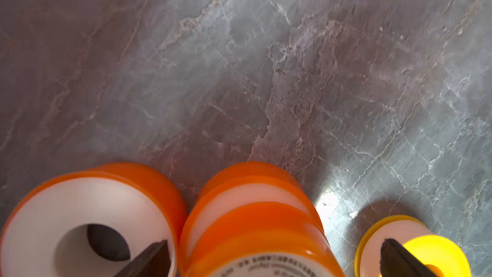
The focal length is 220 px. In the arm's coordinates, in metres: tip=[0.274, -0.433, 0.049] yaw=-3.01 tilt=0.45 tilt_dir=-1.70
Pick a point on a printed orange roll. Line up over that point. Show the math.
Printed orange roll: pixel (260, 275)
Going straight down, the gripper lands at: (273, 251)
Offset right in the image ≈ -0.006 m
Offset up in the image ≈ 0.005 m (measured in the arm's xy plane; from this camera angle, the point appears below the landing spot)
Image right, in the arm's axes = (cos(yaw), sin(yaw)) = (cos(-3.01), sin(-3.01)) = (-0.991, -0.131)
Image up, in the arm's axes = (-sin(yaw), cos(yaw)) = (0.131, -0.991)
Move = offset right × image right + offset up × image up = -0.006 × (-0.991, -0.131) + 0.005 × (0.131, -0.991) = (0.007, -0.004) m
Target = tip + move = (0.274, -0.433) + (0.007, -0.004) = (0.281, -0.437) m
Length of the move = √(0.007² + (-0.004)²) = 0.008 m
Lined up before moving (within 0.02 m)? 0.008 < 0.02, so yes
